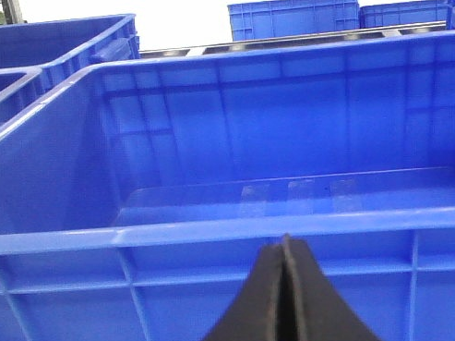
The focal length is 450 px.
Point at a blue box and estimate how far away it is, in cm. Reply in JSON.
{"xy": [428, 10], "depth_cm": 167.7}
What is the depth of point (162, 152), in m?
0.533
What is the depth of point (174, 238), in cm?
20.9
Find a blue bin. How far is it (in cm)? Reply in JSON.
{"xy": [329, 12], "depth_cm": 142.0}
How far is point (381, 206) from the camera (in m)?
0.480
